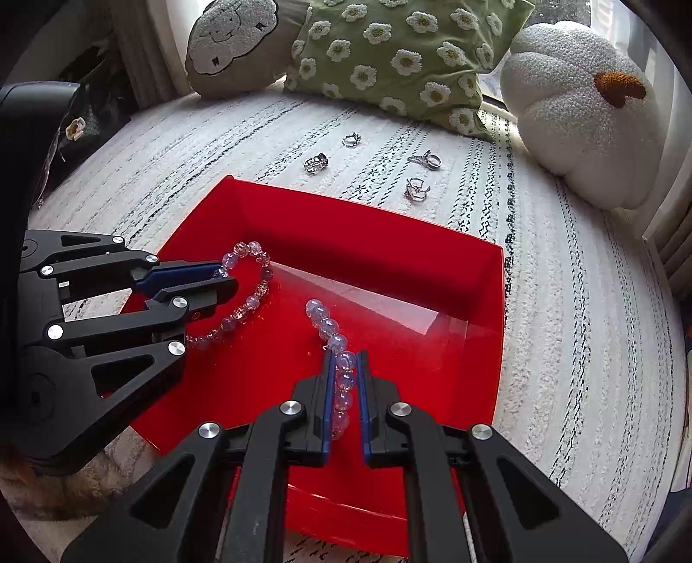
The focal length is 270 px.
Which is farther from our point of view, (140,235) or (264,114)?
(264,114)

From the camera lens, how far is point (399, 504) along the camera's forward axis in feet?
0.378

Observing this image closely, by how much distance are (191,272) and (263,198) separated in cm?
8.1

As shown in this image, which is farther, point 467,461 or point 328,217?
point 328,217

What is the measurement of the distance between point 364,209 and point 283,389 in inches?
4.85

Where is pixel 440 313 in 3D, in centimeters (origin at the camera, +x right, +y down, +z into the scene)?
(6.9, 1.8, 18.0)

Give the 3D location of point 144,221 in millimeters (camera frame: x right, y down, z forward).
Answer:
(-232, -77, 238)

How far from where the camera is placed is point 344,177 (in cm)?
26.3

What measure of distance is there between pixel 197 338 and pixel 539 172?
0.478 m

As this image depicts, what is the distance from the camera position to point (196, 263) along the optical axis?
0.137m

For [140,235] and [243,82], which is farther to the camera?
[243,82]

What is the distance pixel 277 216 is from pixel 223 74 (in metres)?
0.480

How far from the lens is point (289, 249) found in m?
0.206

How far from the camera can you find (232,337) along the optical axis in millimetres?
169

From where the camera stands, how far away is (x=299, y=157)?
28.5 centimetres

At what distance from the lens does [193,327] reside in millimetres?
170

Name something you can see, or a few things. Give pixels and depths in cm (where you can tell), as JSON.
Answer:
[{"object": "white pumpkin cushion", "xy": [579, 112]}, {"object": "green daisy cushion", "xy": [402, 51]}, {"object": "sheep cushion", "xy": [233, 43]}, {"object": "lilac bead bracelet", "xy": [329, 329]}, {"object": "red tray", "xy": [389, 242], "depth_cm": 17.6}]

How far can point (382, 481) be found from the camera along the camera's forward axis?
124mm
